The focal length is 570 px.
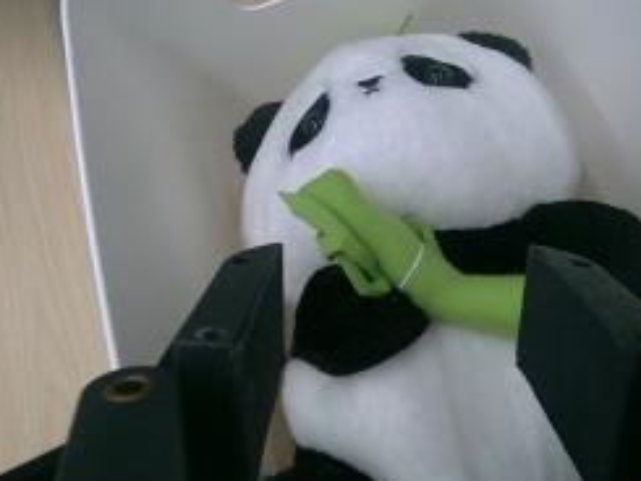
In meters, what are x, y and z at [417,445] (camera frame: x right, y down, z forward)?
(0.028, 0.060, 0.163)

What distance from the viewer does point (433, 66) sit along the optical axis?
0.208m

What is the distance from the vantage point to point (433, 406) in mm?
163

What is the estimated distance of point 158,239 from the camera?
195mm

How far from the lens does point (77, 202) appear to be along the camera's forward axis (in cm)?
34.5

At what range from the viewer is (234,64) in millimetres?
270

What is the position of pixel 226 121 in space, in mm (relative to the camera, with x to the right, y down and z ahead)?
(-46, -59, 284)

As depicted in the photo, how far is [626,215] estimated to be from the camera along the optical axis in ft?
0.571

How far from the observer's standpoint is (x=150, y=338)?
168 mm

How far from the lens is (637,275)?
6.53 inches

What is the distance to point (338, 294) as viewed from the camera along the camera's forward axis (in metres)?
0.174

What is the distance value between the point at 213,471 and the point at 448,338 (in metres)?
0.109

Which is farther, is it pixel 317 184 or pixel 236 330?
pixel 317 184

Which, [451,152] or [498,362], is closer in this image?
[498,362]

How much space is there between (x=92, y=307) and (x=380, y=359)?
0.680 feet

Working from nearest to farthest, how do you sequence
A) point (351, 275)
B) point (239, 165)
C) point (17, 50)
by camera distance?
1. point (351, 275)
2. point (239, 165)
3. point (17, 50)

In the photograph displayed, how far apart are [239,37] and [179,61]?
29mm

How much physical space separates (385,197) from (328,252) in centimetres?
3.3

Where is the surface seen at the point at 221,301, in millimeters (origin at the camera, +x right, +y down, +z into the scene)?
(-14, 9, 83)

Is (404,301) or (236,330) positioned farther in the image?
(404,301)

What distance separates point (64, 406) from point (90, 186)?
18.8 centimetres

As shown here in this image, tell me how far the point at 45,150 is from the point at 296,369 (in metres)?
0.253

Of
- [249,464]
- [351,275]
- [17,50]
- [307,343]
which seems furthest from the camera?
[17,50]
